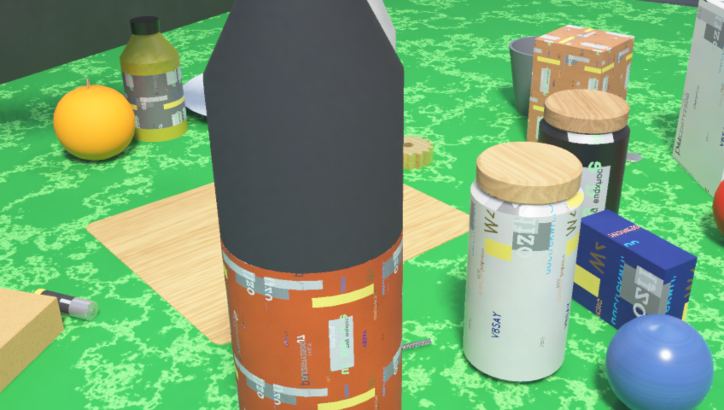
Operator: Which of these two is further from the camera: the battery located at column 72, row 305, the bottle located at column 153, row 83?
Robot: The bottle.
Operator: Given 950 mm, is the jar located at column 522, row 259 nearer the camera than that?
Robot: Yes.
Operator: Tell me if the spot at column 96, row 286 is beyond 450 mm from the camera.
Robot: Yes.
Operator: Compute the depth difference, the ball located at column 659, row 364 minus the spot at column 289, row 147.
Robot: 133 mm.
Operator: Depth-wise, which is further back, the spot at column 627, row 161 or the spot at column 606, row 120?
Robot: The spot at column 627, row 161.
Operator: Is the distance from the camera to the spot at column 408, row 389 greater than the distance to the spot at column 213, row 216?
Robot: No.
